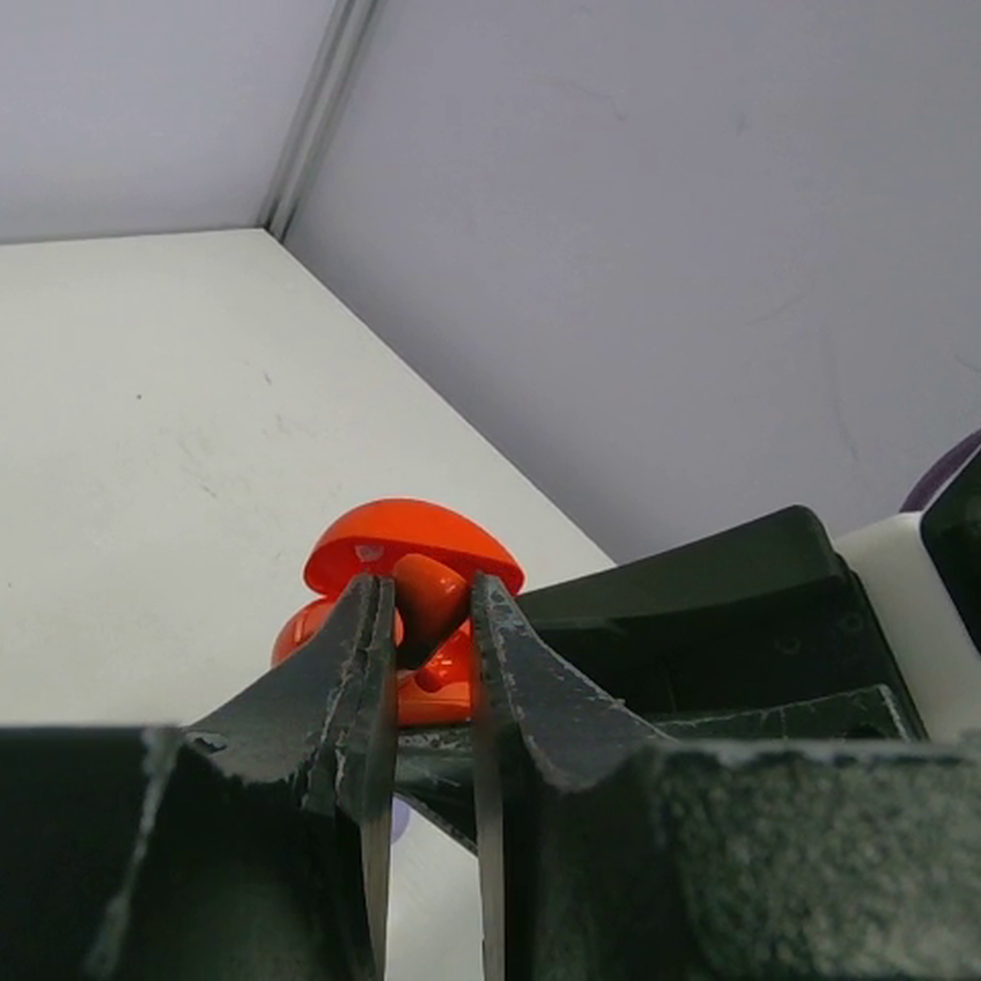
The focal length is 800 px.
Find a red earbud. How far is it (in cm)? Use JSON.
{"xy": [434, 593], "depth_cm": 14.7}
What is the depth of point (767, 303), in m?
0.625
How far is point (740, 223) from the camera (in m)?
0.619
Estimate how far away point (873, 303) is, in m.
0.583
